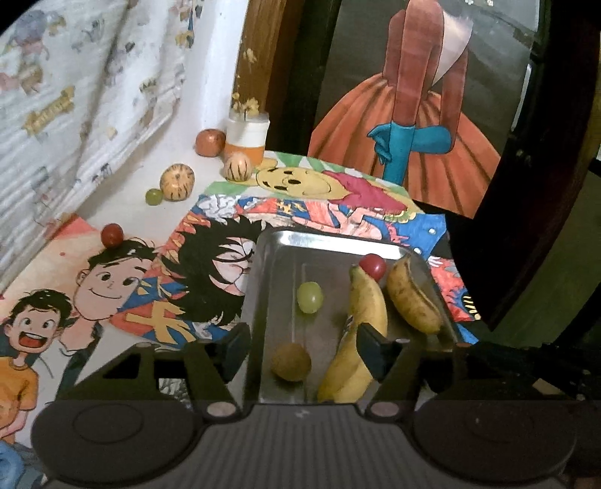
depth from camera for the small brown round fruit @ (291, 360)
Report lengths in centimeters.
18.2 cm.
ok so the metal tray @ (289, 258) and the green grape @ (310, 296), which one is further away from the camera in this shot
The metal tray.
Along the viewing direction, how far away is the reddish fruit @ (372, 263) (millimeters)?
288 mm.
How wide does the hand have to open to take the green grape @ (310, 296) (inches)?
0.9 in.
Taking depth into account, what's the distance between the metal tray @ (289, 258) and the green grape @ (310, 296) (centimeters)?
7.8 cm.
